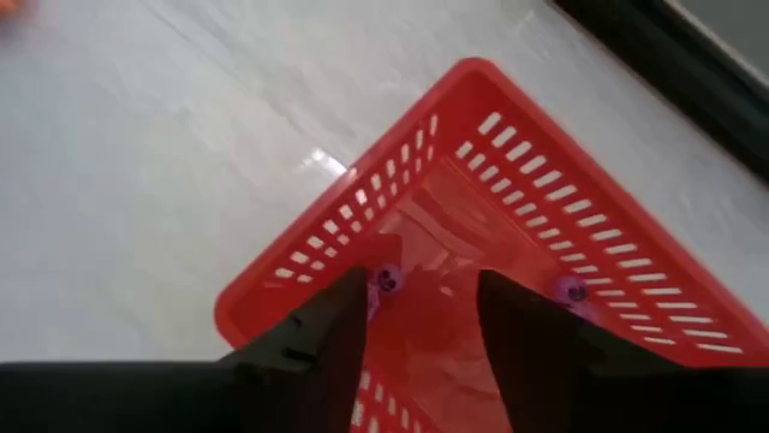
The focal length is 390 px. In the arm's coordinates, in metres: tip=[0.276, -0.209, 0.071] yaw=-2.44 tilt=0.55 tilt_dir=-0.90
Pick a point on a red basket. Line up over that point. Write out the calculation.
Red basket: at (505, 206)
Going straight down, the gripper lands at: (414, 289)
Gap right in the picture ≈ 0.038 m
Gap up in the picture ≈ 0.034 m
Picture right, in the arm's axes = (cos(yaw), sin(yaw)) = (cos(-2.44), sin(-2.44)) = (-0.764, -0.645)
Picture up, in the arm's axes = (-sin(yaw), cos(yaw)) = (0.645, -0.764)
Move = gap right × picture right + gap up × picture up = 0.038 × (-0.764, -0.645) + 0.034 × (0.645, -0.764) = (-0.007, -0.050) m
Goal = tip + move = (0.276, -0.209) + (-0.007, -0.050) = (0.269, -0.259) m
Distance to move = √((-0.007)² + (-0.050)²) = 0.050 m
Lined up before the move (within 0.02 m)? 0.050 ≥ 0.02, so no
